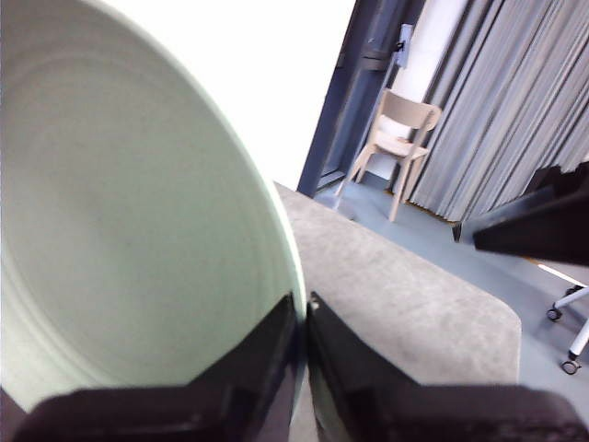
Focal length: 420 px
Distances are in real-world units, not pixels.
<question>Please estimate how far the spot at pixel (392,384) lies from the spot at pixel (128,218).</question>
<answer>12.1 centimetres.</answer>
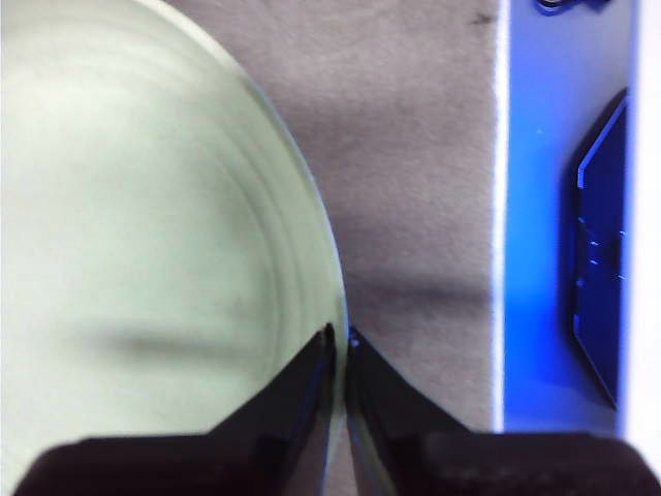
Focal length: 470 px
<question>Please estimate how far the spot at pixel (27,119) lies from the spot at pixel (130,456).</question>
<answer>14.8 centimetres.</answer>
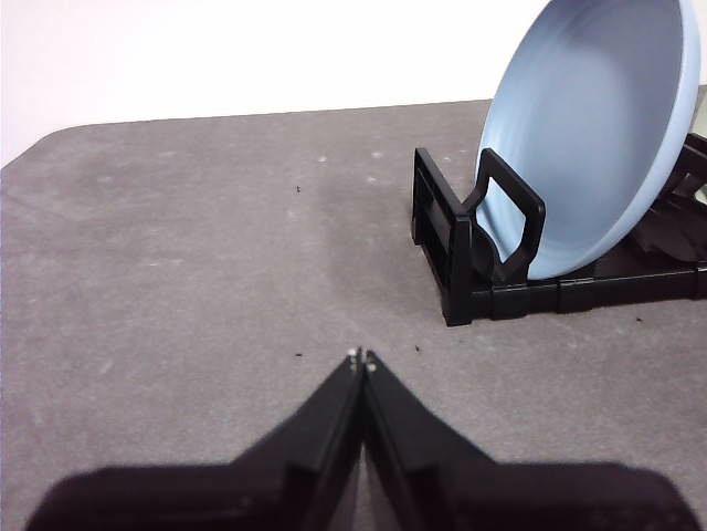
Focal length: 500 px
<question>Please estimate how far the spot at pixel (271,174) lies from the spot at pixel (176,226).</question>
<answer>13.0 centimetres.</answer>
